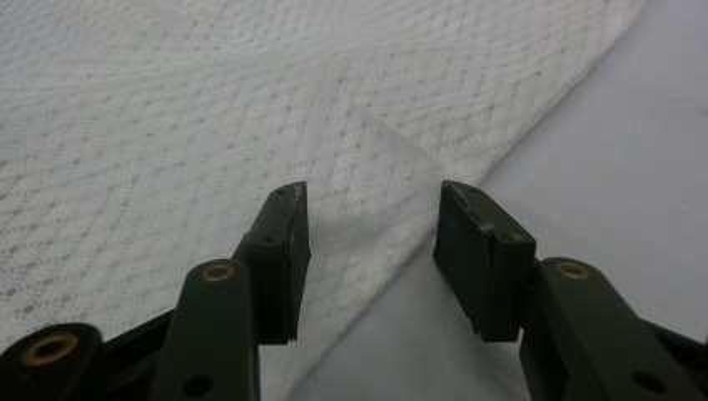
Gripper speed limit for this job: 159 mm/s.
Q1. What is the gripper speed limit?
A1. 159 mm/s

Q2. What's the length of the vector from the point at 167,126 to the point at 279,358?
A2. 11.8 cm.

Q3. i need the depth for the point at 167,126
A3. 16.4 cm.

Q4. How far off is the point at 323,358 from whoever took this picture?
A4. 10.4 cm.

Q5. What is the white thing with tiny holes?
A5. A thin mesh-like fabric

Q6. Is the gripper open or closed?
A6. Open

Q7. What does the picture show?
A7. Two dark gripper fingers are held over the edge of a white, perforated fabric lying on a plain pale surface.

